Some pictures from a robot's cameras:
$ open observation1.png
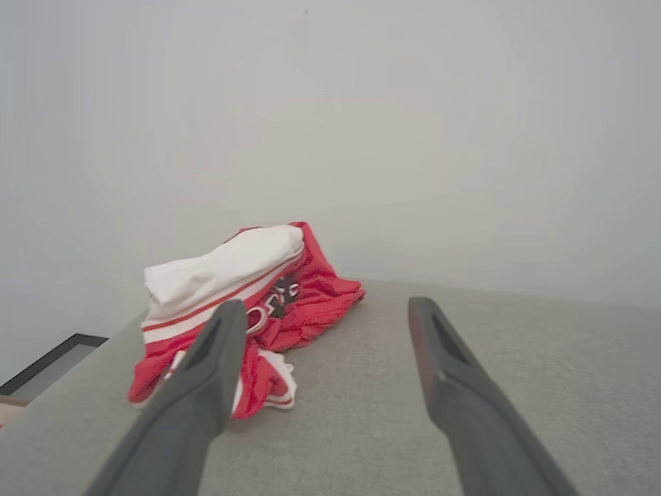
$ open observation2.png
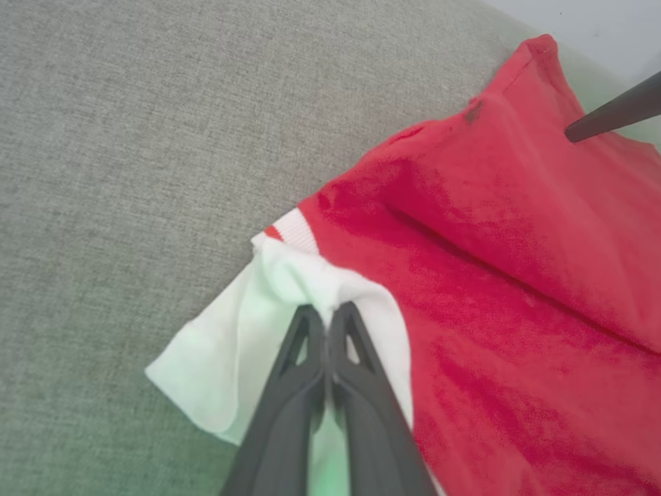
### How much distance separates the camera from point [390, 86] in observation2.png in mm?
188 millimeters

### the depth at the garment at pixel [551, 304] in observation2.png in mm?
163 millimeters

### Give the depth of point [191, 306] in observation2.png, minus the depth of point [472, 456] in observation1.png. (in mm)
55 millimeters

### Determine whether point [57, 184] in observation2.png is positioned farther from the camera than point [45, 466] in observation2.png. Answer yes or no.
yes

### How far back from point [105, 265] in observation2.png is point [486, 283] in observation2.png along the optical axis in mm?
38 millimeters

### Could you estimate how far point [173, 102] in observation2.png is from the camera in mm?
146 millimeters

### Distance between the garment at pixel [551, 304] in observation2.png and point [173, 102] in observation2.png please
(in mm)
164 millimeters

